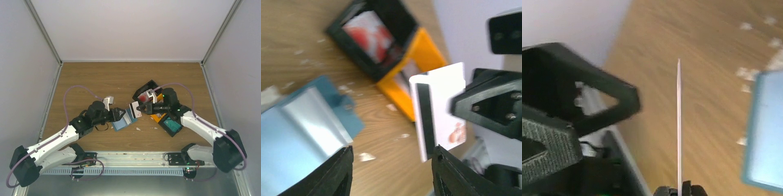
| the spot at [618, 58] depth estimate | 25.3 in. |
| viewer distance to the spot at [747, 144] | 11.9 in. |
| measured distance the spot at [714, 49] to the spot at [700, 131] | 3.8 in. |
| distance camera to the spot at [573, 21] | 27.0 in. |
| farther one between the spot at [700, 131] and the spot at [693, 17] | The spot at [693, 17]. |
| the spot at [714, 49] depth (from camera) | 15.3 in. |
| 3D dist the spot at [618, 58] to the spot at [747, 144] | 15.3 in. |
